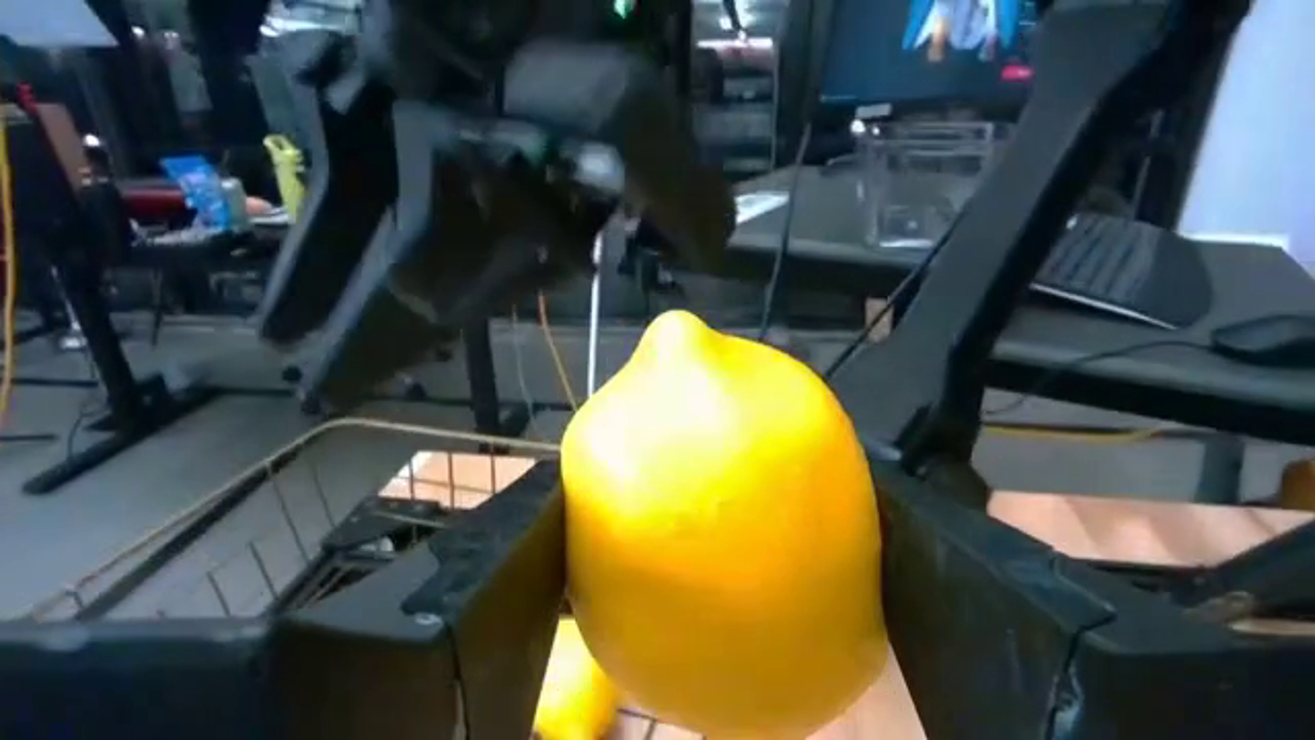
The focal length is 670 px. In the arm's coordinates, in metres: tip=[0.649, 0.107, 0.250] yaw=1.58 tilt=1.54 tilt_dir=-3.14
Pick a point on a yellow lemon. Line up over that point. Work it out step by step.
Yellow lemon: pixel (724, 533)
Where the gripper would land: (724, 492)
Gap right in the image ~ -0.002 m
Gap up in the image ~ -0.024 m
Image right, in the arm's axes = (cos(yaw), sin(yaw)) = (cos(1.58), sin(1.58)) = (-0.009, 1.000)
Image up, in the arm's axes = (-sin(yaw), cos(yaw)) = (-1.000, -0.009)
Move = gap right * image right + gap up * image up = -0.002 * (-0.009, 1.000) + (-0.024) * (-1.000, -0.009) = (0.024, -0.002) m
New position = tip + move = (0.649, 0.107) + (0.024, -0.002) = (0.673, 0.105) m
Distance to move = sqrt(0.024**2 + (-0.002)**2) = 0.024 m
Already lined up (within 0.02 m)? 0.024 >= 0.02, so no
